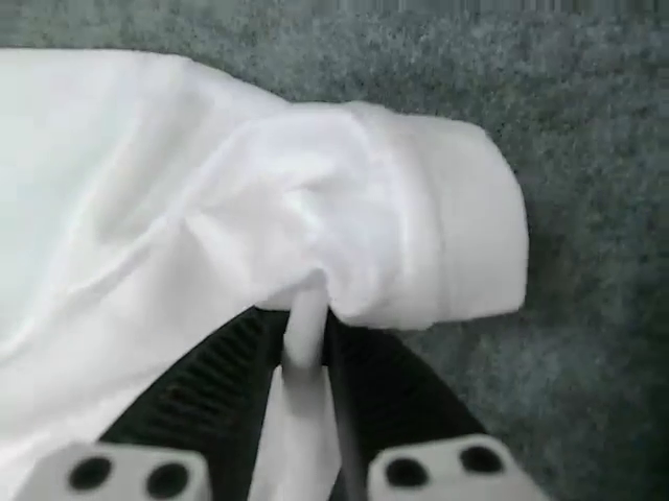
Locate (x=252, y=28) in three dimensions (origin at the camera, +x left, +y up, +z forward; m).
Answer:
(0.022, 0.063, 0.138)

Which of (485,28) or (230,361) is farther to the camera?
(485,28)

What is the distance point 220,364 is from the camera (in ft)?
0.34

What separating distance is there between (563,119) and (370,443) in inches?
4.00

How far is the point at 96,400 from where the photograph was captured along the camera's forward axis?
0.477ft

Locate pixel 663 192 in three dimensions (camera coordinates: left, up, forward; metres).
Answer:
(-0.091, 0.014, 0.130)

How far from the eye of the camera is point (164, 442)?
0.271 ft

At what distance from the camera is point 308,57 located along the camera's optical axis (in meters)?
0.14

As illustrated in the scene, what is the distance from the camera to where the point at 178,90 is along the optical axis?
0.13m

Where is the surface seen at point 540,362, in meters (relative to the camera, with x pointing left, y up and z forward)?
(-0.062, -0.035, 0.139)

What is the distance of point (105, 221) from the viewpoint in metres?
0.14

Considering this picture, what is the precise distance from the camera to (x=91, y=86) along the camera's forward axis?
0.14 metres

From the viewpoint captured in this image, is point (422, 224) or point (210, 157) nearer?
point (422, 224)

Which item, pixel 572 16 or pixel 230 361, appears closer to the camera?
pixel 230 361

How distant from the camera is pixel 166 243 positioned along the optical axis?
5.43 inches

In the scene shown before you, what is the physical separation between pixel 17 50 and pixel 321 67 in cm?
9.5

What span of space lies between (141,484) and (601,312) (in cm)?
12.4

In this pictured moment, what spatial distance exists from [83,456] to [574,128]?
0.447ft

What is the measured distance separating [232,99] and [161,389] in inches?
3.11

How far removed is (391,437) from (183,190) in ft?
0.29

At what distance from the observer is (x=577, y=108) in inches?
5.12
